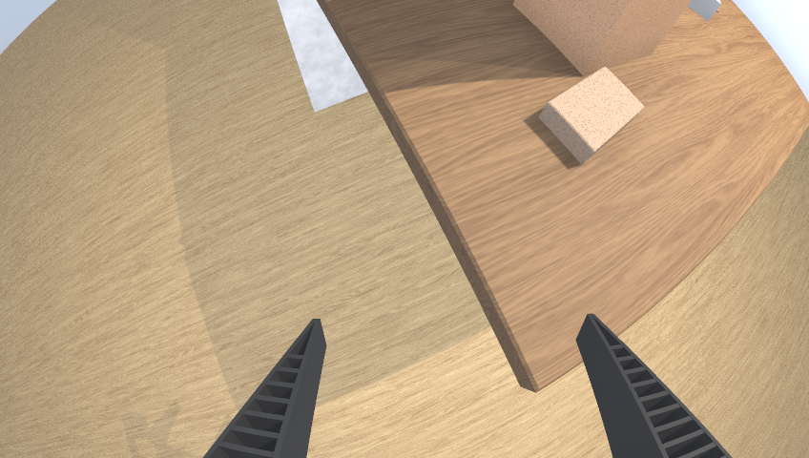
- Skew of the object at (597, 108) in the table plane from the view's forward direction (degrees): 51
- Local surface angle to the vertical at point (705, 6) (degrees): 0
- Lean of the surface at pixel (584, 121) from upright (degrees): 90
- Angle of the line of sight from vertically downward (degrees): 17
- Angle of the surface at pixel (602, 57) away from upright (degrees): 0
